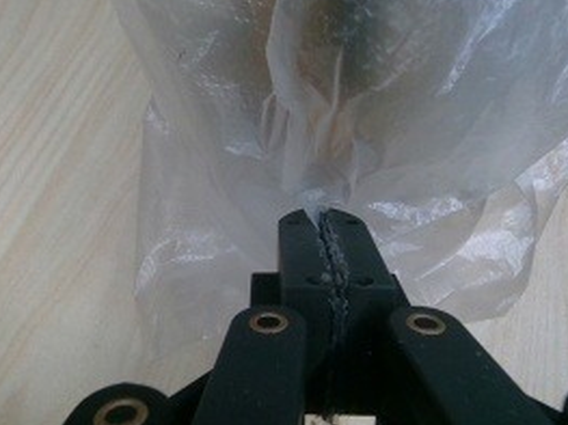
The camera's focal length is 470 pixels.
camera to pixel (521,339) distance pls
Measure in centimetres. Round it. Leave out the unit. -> 17
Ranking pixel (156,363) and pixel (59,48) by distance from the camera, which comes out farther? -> pixel (59,48)
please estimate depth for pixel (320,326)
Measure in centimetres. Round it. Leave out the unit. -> 8
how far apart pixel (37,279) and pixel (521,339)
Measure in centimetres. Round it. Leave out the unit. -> 18
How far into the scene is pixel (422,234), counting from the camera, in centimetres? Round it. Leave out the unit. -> 18
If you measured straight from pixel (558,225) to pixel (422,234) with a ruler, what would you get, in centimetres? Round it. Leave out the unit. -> 6
